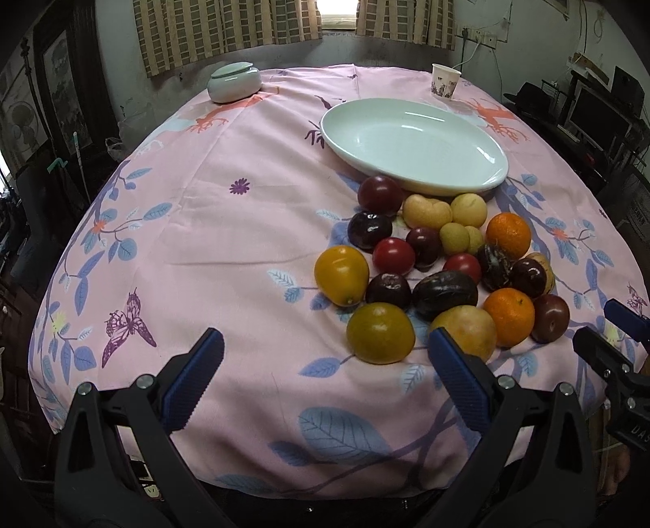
### Give the depth of the spot at x=427, y=240 relative to the camera. Say it as you would aloud.
eighteen centimetres

### How far is it from the spot at x=513, y=269 over to the spot at x=111, y=218? Say it as you would aloud.
forty-six centimetres

### how far away is the spot at x=177, y=403 from the camera in this shot
Say it as you would aloud.
six centimetres

### Work out how far the spot at x=177, y=225 is from the camera's viewpoint. Say it as you would aloud.
twenty-four centimetres

### distance from camera to the spot at x=513, y=269? Say it as you would aloud.
fifteen centimetres

### Can you tell how far the spot at x=111, y=218 is from the camera? Say it as you would aloud.
twenty-five centimetres

### Figure out the depth difference between the spot at x=204, y=325 and the closer spot at x=363, y=435
Say it as you would aloud.
six centimetres

